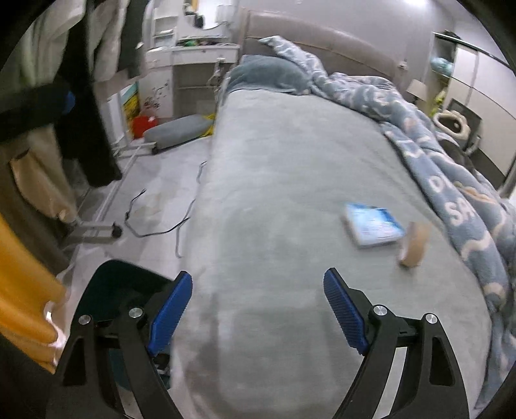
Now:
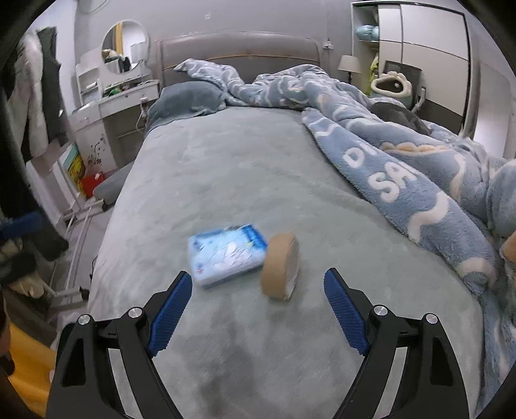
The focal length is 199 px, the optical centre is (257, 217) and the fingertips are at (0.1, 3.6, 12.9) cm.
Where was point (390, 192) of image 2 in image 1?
[457, 219]
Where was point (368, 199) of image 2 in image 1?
[442, 219]
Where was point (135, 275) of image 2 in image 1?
[287, 224]
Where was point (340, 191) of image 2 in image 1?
[426, 206]
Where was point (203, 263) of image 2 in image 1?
[366, 228]
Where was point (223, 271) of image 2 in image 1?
[378, 237]
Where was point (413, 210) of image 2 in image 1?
[469, 237]
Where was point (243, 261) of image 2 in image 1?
[391, 234]
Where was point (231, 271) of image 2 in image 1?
[382, 239]
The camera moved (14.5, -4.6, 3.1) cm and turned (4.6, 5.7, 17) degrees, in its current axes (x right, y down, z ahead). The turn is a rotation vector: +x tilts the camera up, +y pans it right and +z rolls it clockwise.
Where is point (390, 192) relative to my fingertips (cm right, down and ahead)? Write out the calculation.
Match in image 1: (457, 219)
Lens distortion: too large to triangulate
Estimated depth: about 21.9 cm
Right of the camera: about 17.6 cm
Down from the camera: about -3.3 cm
From the fingertips = (right, down, depth) - fingertips = (17.6, -3.3, 21.9) - (0.1, 3.6, 12.9) = (17.5, -6.9, 9.0) cm
Between the fingers? no
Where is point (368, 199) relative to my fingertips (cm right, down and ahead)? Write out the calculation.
Match in image 1: (442, 219)
Lens distortion: too large to triangulate
Estimated depth: about 24.9 cm
Right of the camera: about 15.7 cm
Down from the camera: about -2.4 cm
From the fingertips = (right, down, depth) - fingertips = (15.7, -2.4, 24.9) - (0.1, 3.6, 12.9) = (15.6, -6.0, 12.0) cm
Between the fingers? no
